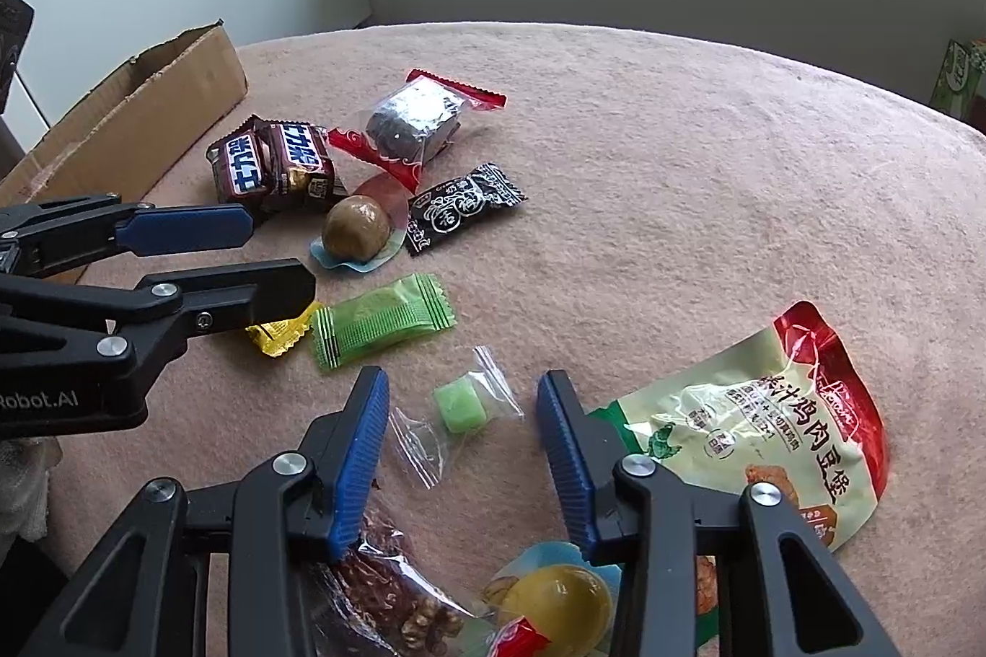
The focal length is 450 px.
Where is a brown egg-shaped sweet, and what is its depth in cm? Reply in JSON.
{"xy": [355, 233], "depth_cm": 16.3}
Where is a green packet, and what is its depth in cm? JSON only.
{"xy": [411, 308], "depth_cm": 14.6}
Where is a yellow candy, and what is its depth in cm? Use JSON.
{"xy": [563, 601], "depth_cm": 7.4}
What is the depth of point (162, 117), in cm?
23.3
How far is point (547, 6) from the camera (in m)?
0.643
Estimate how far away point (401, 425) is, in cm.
12.4
